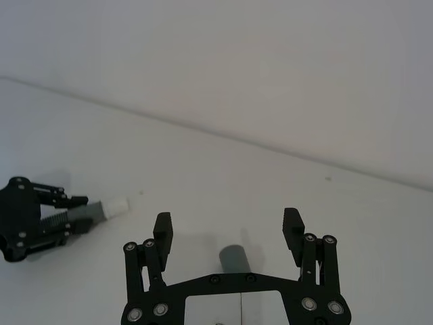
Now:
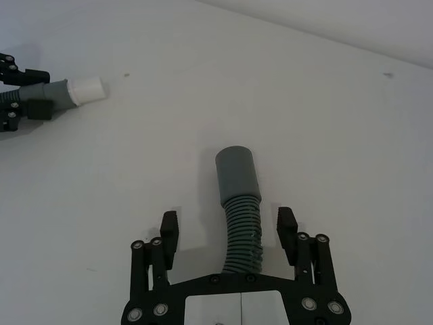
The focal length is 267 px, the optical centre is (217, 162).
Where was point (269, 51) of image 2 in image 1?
[244, 166]
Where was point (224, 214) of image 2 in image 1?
hidden
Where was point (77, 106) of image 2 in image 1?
[107, 220]
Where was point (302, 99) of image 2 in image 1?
[272, 202]
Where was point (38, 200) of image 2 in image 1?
[88, 301]
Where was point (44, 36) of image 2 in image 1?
[72, 162]
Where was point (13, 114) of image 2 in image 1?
[67, 233]
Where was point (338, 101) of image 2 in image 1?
[297, 202]
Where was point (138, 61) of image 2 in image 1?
[149, 179]
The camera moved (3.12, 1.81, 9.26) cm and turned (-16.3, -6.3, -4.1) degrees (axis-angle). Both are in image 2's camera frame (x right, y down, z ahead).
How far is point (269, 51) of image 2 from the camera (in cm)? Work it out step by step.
Same point in image 1: (244, 166)
Lens distortion: small
Corrected for the turn = (244, 166) rotated by (16.3, 6.3, 4.1) degrees = (278, 91)
Parallax in y = 91 - 51 = 40 px
Pixels from centre = 91 - 162 = -71 px
Depth = (focal length * move down - pixels from centre * move ahead) / parallax = (267 * 1.81 - (-71) * 9.26) / 40 = (483.27 - (-657.46)) / 40 = 1140.73 / 40 = 28.5 cm
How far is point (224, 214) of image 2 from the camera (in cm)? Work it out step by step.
Same point in image 1: hidden, so can't triangulate
Depth: about 17.9 cm
